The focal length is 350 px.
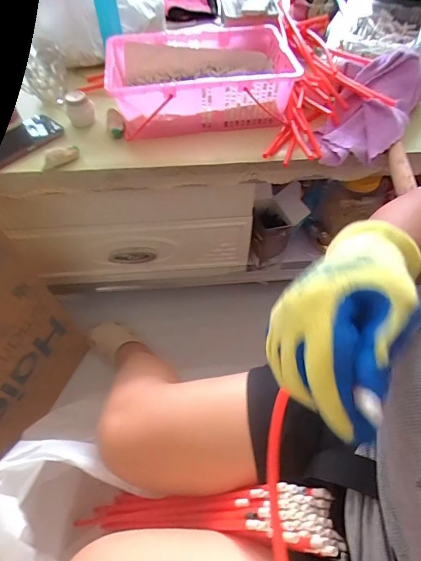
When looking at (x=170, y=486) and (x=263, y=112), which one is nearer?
(x=170, y=486)

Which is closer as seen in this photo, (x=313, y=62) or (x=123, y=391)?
(x=123, y=391)

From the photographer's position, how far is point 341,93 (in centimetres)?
63.5

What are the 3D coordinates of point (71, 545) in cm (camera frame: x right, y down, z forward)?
(-28.2, 54.0, 71.0)

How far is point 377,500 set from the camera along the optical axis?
301mm

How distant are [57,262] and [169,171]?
38.4cm

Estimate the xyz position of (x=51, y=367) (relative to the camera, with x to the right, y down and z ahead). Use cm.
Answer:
(-36.1, 19.7, 79.5)

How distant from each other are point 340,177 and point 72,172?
479 millimetres

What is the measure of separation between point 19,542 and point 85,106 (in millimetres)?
666

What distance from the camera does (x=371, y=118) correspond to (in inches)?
23.55

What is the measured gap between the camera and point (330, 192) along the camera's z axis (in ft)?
2.953

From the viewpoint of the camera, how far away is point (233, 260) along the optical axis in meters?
0.868

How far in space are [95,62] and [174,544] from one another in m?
0.905

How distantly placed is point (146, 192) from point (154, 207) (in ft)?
0.166

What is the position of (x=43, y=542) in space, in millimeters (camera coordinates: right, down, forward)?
(-328, 516, 685)

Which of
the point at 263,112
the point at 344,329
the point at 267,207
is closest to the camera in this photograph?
the point at 344,329

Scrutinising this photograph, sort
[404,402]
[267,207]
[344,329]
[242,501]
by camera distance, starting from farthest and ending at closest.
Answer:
[267,207] > [242,501] > [404,402] > [344,329]

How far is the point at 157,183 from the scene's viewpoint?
0.638 m

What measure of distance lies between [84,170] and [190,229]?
0.256 metres

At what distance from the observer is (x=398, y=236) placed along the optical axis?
250 millimetres

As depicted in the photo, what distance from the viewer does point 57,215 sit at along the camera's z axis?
0.692m

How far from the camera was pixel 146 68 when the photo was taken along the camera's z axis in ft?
2.274
